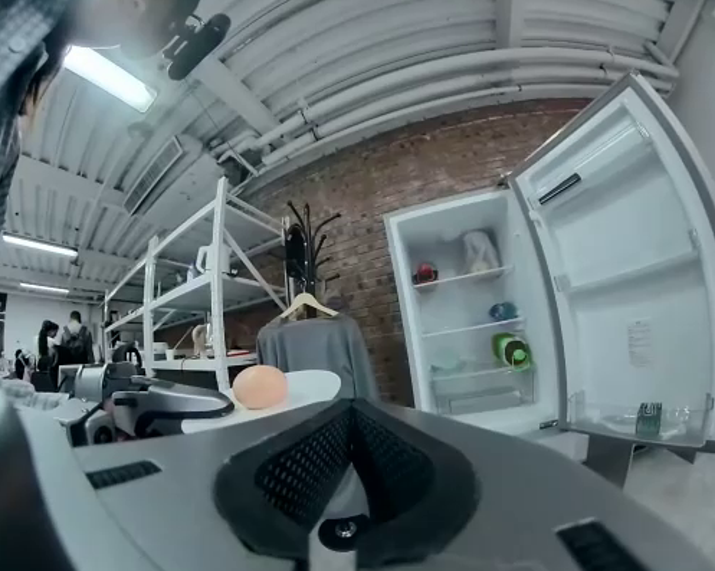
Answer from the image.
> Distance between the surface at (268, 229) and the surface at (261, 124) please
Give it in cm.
87.5 cm
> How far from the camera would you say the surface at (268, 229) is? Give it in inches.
57.0 in
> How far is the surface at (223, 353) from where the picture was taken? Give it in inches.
34.5 in
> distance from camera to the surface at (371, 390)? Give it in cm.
81.3 cm
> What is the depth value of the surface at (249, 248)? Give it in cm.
165.1 cm
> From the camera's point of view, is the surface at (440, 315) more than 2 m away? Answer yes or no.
no
